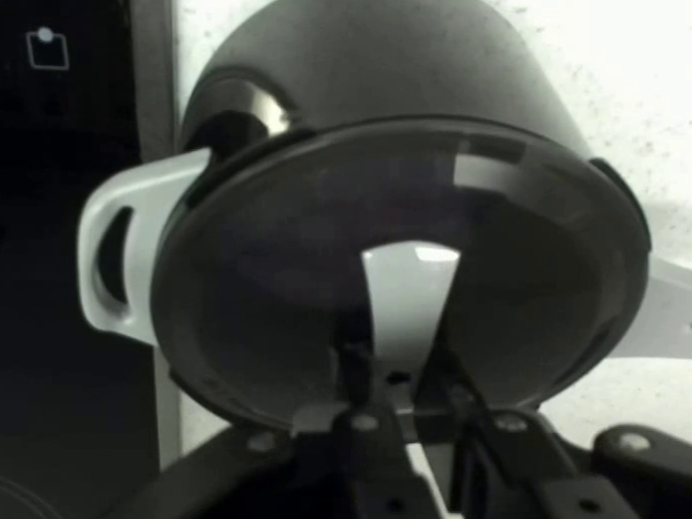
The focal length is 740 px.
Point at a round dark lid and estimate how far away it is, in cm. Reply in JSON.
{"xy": [468, 187], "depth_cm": 13.9}
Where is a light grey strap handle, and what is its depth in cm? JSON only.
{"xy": [143, 189], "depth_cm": 15.8}
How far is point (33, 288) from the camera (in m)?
0.283
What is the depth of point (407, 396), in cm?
16.4
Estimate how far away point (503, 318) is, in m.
0.163
